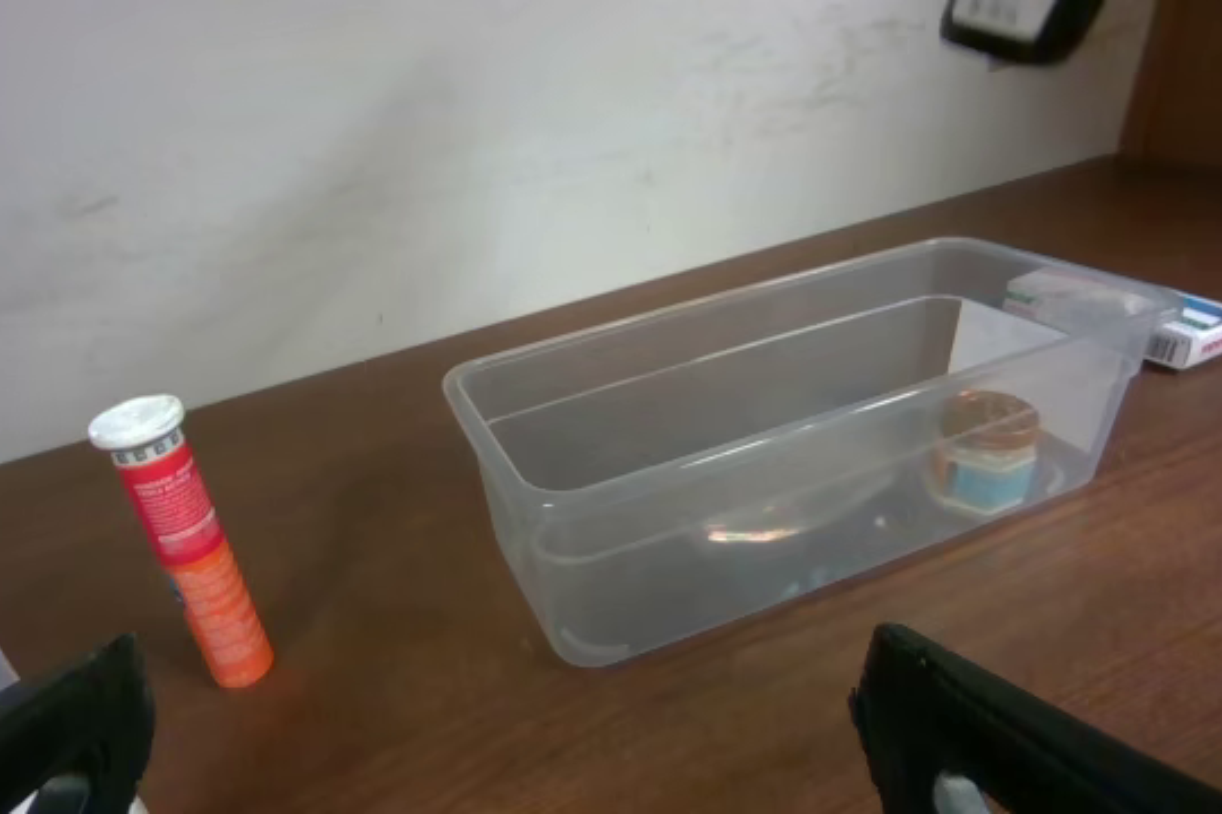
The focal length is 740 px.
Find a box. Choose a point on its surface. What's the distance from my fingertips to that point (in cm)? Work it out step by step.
Where the fingertips would meet: at (503, 669), depth ≈ 9.5 cm
Box: at (648, 405), depth ≈ 40.3 cm
Forward = object depth - fingertip depth = 40.3 - 9.5 = 30.8 cm
Right of the fingertips ≈ 7.6 cm
Down from the fingertips ≈ -3.6 cm
Straight-line distance = √(forward² + right² + down²) = √(30.8² + 7.6² + (-3.6)²) = 31.9 cm
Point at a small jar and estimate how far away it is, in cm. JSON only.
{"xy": [985, 451], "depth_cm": 33.3}
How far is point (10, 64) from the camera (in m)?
0.484
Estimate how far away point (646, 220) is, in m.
0.709
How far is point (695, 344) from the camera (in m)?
0.397
